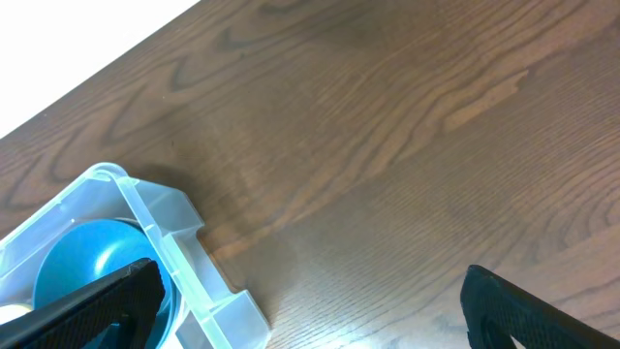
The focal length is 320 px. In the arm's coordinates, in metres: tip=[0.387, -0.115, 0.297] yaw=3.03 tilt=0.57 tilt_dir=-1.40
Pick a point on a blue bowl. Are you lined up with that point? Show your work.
Blue bowl: at (87, 267)
Going straight down, the gripper lands at: (351, 229)
Offset right in the picture: about -0.327 m
Offset up in the picture: about -0.049 m
Picture right, in the arm's axes = (cos(yaw), sin(yaw)) = (cos(3.03), sin(3.03)) = (-0.994, 0.111)
Picture up, in the arm's axes = (-sin(yaw), cos(yaw)) = (-0.111, -0.994)
Move = offset right * picture right + offset up * picture up = -0.327 * (-0.994, 0.111) + (-0.049) * (-0.111, -0.994) = (0.330, 0.012) m
New position = tip + move = (0.387, -0.115) + (0.330, 0.012) = (0.717, -0.103) m
Distance to move = sqrt(0.330^2 + 0.012^2) = 0.330 m
Lined up (within 0.02 m)? 0.330 >= 0.02, so no
